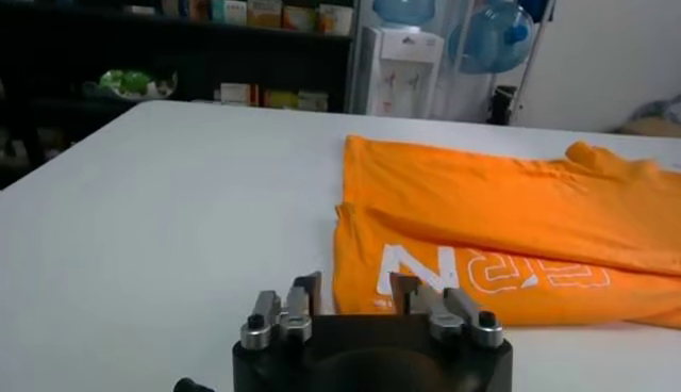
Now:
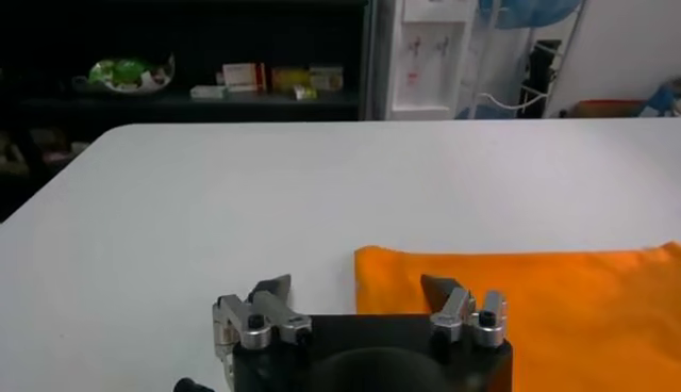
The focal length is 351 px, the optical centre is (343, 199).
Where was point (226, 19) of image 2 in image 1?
[228, 45]
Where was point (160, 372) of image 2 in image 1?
[192, 205]
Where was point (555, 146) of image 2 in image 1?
[465, 136]
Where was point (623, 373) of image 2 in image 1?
[453, 224]
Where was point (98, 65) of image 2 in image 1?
[108, 73]
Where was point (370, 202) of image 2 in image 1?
[328, 152]
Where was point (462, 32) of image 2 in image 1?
[430, 71]
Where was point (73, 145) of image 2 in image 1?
[72, 143]
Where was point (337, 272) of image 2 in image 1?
[300, 178]
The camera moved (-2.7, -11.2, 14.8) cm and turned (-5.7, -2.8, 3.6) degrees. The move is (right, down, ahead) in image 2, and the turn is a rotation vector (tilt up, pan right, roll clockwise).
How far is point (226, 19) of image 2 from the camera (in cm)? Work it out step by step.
Same point in image 1: (228, 45)
Lens distortion: small
With the camera's turn undone = (228, 45) rotated by (5.7, 2.8, -3.6) degrees = (231, 12)
Parallax in y = 12 − 19 = -7 px, too small to triangulate
Depth by eye ≈ 148.7 cm
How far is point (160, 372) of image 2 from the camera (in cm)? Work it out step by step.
Same point in image 1: (192, 205)
Lens distortion: small
With the camera's turn undone = (192, 205) rotated by (5.7, 2.8, -3.6) degrees = (211, 179)
Parallax in y = 179 − 372 = -193 px
Pixels from centre = 179 − 199 = -20 px
Depth = (focal length × move down − pixels from centre × move ahead) / parallax = (351 × (-11.2) − (-20) × 14.8) / (-193) = (-3931.2 − (-296)) / (-193) = -3635.2 / (-193) = 18.8 cm
